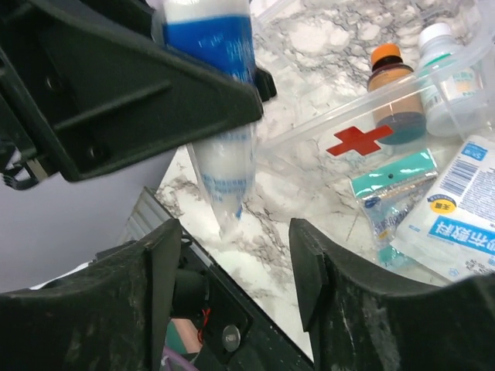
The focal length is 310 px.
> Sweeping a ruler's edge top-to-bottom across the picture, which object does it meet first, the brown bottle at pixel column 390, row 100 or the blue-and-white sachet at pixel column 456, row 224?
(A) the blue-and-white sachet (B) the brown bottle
(B) the brown bottle
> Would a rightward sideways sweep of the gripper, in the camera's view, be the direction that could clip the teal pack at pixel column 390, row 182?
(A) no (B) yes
(B) yes
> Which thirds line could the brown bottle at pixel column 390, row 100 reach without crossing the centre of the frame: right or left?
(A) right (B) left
(A) right
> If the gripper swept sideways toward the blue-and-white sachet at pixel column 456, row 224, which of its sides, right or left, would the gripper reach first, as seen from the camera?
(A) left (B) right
(A) left
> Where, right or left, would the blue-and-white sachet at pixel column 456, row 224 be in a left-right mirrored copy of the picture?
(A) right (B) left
(B) left
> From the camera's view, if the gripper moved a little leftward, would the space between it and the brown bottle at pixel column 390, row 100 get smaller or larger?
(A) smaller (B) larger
(B) larger
